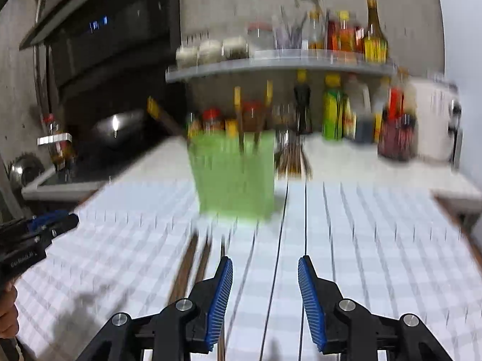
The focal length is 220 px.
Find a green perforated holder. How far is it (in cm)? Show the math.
Position in the image: (234, 184)
Endpoints: (193, 175), (273, 175)
Apparent size = 273 − 193 = 80 px
True size ≈ 13.8 cm
Distance = focal length × true size / apparent size = 220 × 13.8 / 80 = 38.0 cm
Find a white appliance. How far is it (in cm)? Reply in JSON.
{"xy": [435, 100], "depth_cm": 46.5}
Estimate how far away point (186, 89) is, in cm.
77.2
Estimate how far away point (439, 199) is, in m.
0.412
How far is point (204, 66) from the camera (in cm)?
63.1
